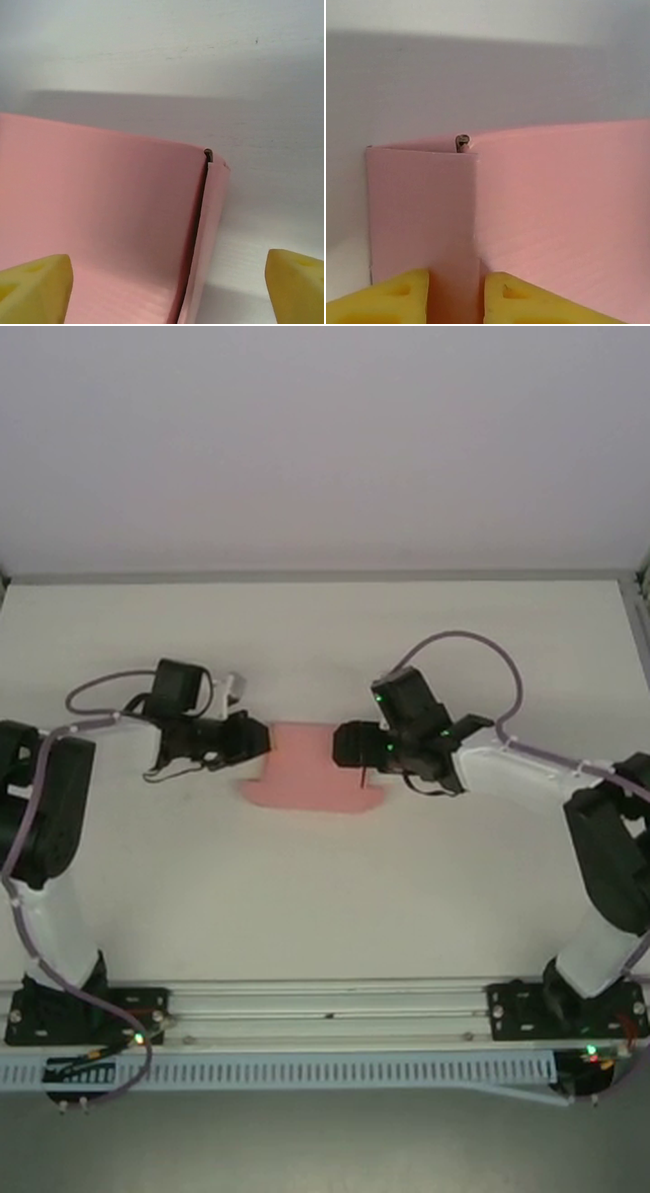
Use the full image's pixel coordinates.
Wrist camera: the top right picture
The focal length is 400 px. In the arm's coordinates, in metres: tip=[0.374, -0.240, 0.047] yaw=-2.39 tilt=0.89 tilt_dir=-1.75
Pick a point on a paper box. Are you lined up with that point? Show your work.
Paper box: at (589, 215)
Where the gripper would land if lowered straight down: (387, 265)
Gap right in the image ≈ 0.038 m
Gap up in the image ≈ 0.015 m
Image right, in the arm's axes = (cos(yaw), sin(yaw)) = (cos(-2.39), sin(-2.39)) = (-0.731, -0.683)
Image up, in the arm's axes = (-sin(yaw), cos(yaw)) = (0.683, -0.731)
Move = gap right × image right + gap up × image up = 0.038 × (-0.731, -0.683) + 0.015 × (0.683, -0.731) = (-0.018, -0.037) m
Target = tip + move = (0.374, -0.240) + (-0.018, -0.037) = (0.356, -0.277) m
Length of the move = √((-0.018)² + (-0.037)²) = 0.041 m
Lined up (within 0.02 m)? 0.041 ≥ 0.02, so no
